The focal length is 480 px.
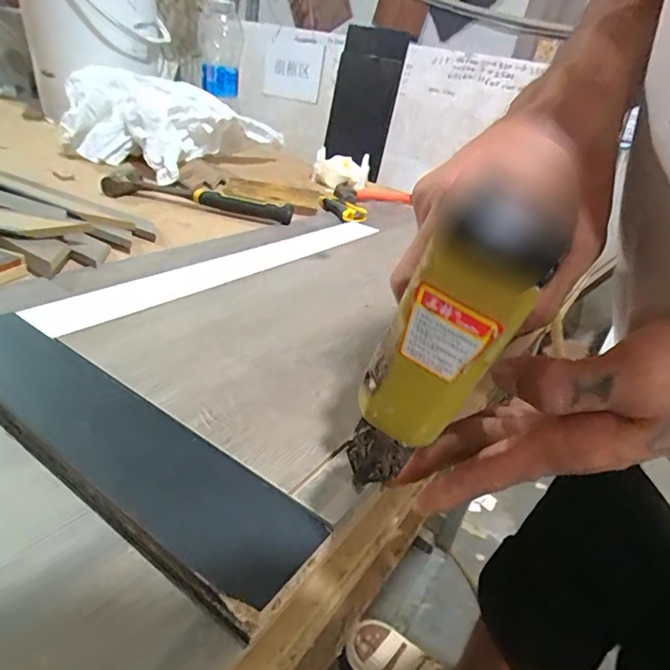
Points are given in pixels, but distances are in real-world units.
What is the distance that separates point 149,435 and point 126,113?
34.89 inches

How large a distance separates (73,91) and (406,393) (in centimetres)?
96.1

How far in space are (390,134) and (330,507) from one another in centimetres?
254.5

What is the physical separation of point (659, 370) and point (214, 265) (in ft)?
1.379

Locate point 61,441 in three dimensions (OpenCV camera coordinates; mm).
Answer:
(-150, 58, 263)

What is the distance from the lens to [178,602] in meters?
0.199

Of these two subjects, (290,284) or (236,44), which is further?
(236,44)

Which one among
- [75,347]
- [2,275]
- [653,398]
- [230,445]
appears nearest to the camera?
[653,398]

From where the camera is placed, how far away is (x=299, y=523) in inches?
8.71

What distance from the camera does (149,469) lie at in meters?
0.246

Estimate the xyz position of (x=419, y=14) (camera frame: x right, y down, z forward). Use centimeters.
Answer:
(43.3, -164.3, 245.9)

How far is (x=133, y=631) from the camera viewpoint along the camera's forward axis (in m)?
0.186

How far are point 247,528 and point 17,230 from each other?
0.406m

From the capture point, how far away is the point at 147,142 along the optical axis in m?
0.820

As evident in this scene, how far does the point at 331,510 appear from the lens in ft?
0.755

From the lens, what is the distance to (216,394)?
29.5 centimetres

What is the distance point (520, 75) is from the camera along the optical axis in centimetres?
213.9

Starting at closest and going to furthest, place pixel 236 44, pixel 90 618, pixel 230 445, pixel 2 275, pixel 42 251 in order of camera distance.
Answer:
1. pixel 90 618
2. pixel 230 445
3. pixel 2 275
4. pixel 42 251
5. pixel 236 44

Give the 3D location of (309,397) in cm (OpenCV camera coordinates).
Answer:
(-1.6, 4.0, 30.9)

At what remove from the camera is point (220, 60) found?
1.049 meters

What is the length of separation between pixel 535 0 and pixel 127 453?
8.249 ft

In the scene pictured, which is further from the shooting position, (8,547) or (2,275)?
(2,275)

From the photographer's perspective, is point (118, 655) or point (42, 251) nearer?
point (118, 655)
